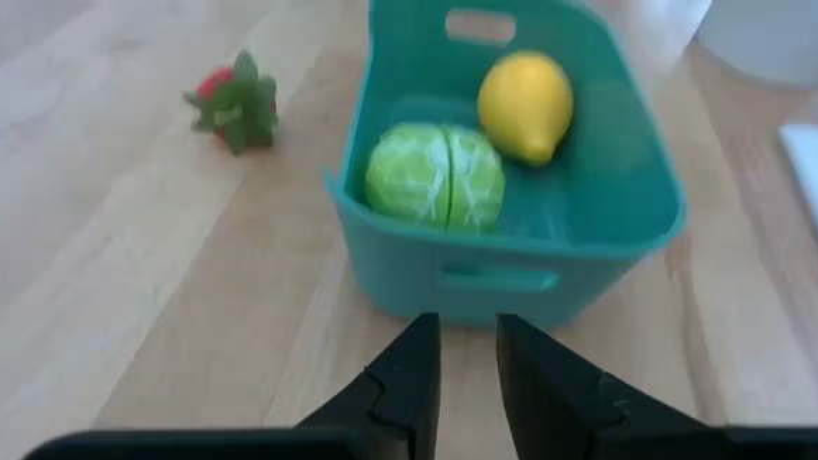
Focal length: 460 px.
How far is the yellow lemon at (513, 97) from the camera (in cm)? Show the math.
True span ~ 4.4 cm
Edge pixels: (483, 82), (568, 125)
Span in the image = sqrt((568 - 483)**2 + (125 - 82)**2) = 95 px
Distance = focal length * true span / span in the image = 460 * 4.4 / 95 = 21.3 cm
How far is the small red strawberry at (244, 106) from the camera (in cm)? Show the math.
True span ~ 3.5 cm
Edge pixels: (211, 132), (274, 84)
Span in the image = sqrt((274 - 211)**2 + (132 - 84)**2) = 79 px
Distance = focal length * true span / span in the image = 460 * 3.5 / 79 = 20.4 cm
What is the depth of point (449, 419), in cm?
14.5
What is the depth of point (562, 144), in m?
0.22
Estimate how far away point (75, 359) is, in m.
0.14
